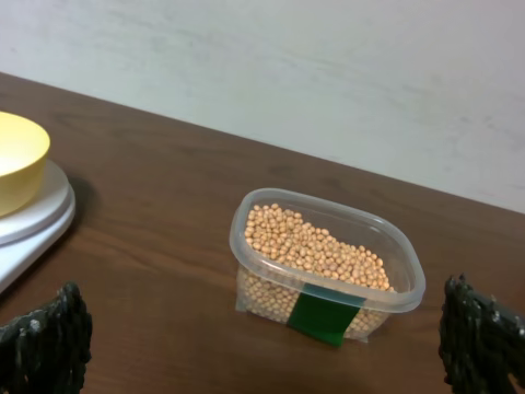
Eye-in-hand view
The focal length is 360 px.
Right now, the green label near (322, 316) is 19.9 cm from the gripper tips.
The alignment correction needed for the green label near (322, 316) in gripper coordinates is 4.8 cm to the right and 13.1 cm down.
